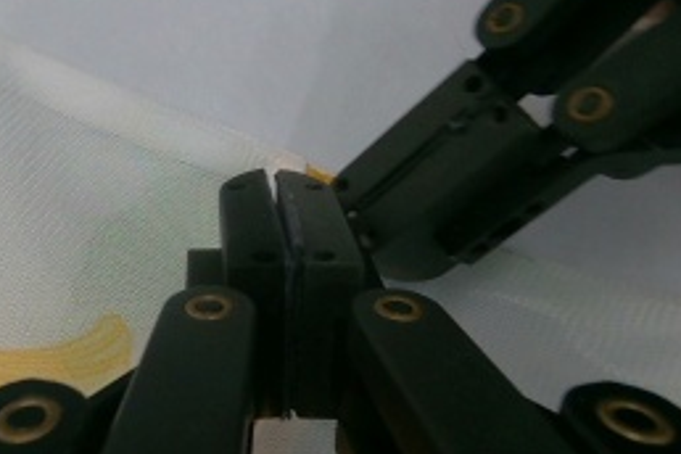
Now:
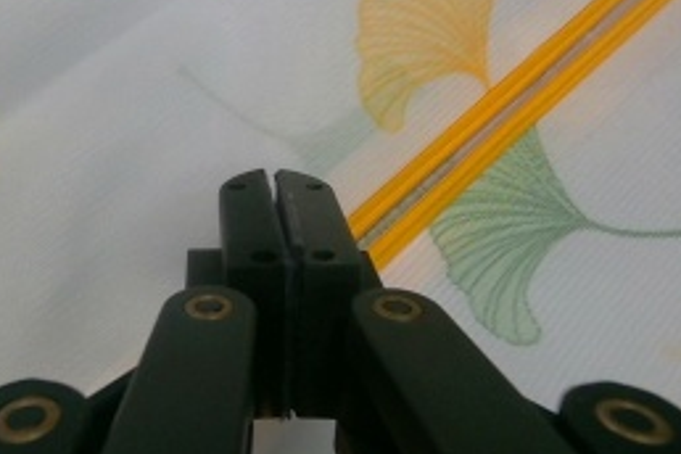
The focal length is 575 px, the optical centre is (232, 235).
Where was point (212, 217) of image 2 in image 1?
moved
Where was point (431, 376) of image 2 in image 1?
on the gripper
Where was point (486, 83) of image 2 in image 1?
out of view
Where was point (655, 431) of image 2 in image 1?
on the gripper
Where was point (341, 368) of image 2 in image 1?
on the gripper
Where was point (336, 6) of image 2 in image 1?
out of view
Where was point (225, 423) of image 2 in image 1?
on the gripper
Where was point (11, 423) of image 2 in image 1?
on the gripper
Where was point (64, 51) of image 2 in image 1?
out of view
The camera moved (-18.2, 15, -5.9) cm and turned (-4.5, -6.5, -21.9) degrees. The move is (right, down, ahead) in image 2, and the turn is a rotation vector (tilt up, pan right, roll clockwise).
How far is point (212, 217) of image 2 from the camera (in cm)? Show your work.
Match in image 1: it moved, so can't triangulate
Estimated depth ≈ 11.5 cm
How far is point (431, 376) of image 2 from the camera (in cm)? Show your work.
Match in image 1: it moves with the camera, so can't triangulate
Estimated depth ≈ 6.2 cm
